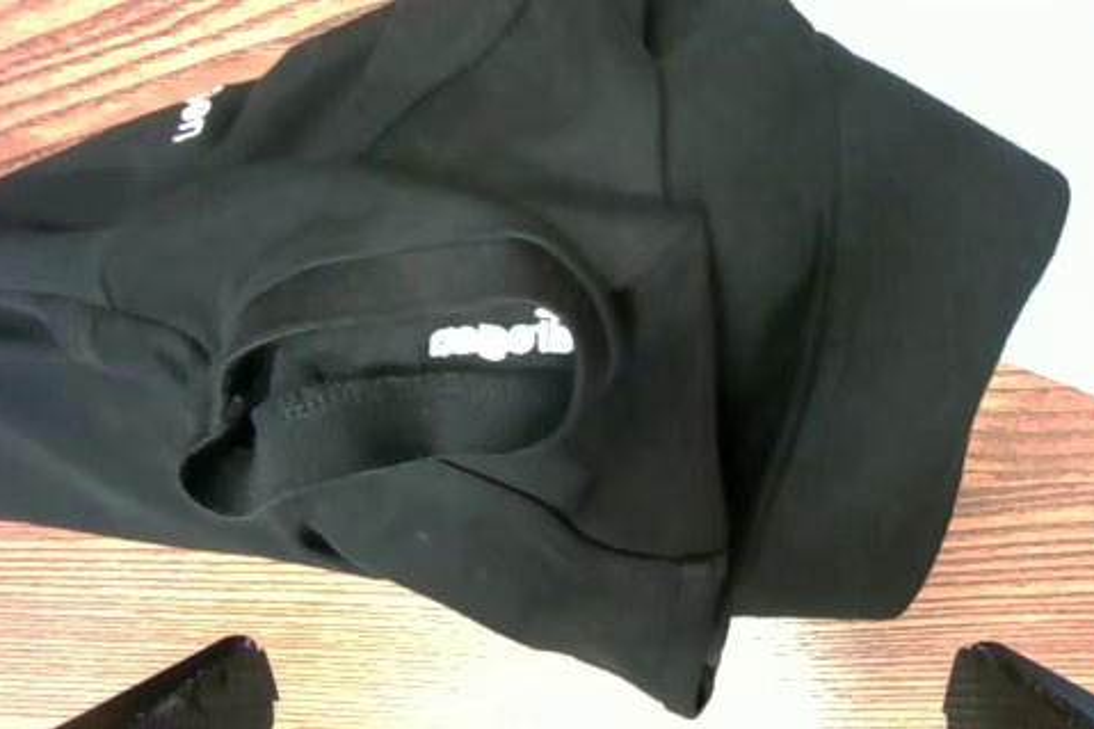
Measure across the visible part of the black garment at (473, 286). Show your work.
Real span ~ 29.7 cm
Opposite edges: (30, 167), (972, 421)
Span in pixels = sqrt((972 - 30)**2 + (421 - 167)**2) = 976 px
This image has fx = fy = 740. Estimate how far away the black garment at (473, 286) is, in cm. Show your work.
Depth = focal length * real span / span in pixels = 740 * 29.7 / 976 = 22.5 cm
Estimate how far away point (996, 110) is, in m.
0.190
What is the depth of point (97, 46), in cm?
22.6
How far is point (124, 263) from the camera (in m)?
0.226
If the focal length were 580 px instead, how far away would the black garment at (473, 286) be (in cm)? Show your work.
Depth = focal length * real span / span in pixels = 580 * 29.7 / 976 = 17.6 cm
